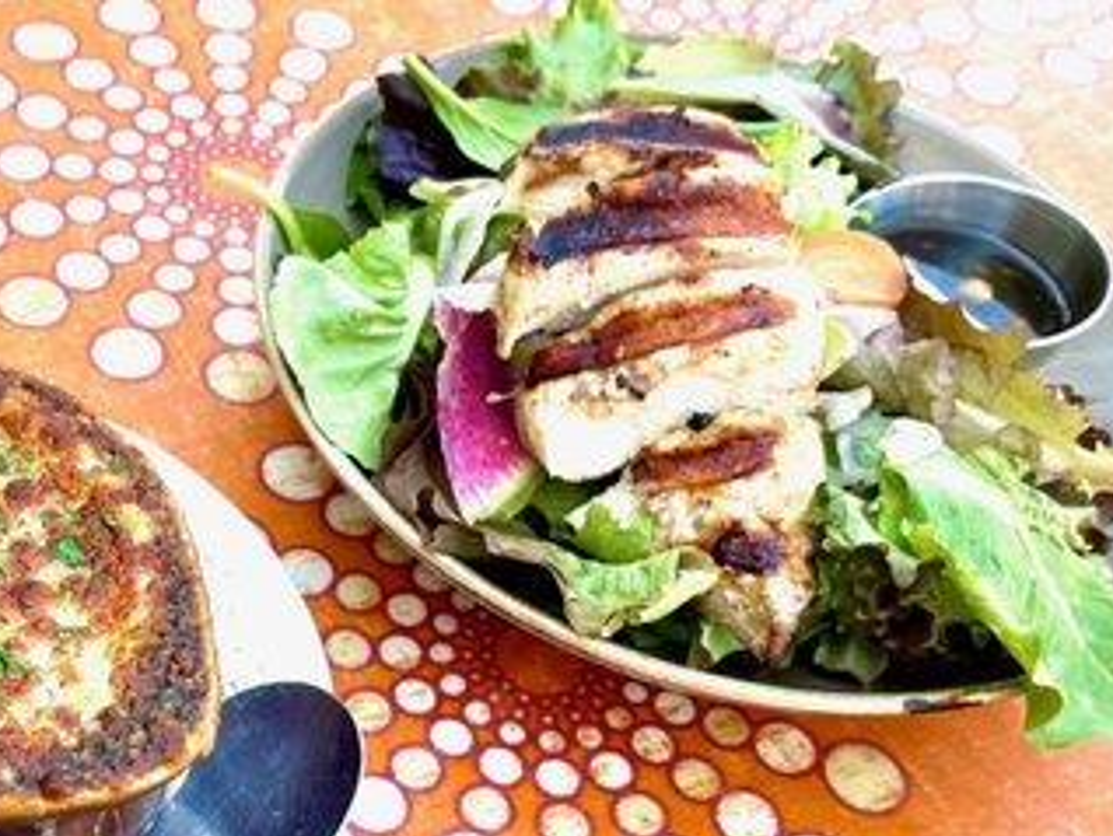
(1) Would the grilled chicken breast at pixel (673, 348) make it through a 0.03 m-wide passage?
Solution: no
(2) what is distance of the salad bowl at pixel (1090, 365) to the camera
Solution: 0.733 m
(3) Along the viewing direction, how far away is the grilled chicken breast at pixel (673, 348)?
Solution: 0.643 m
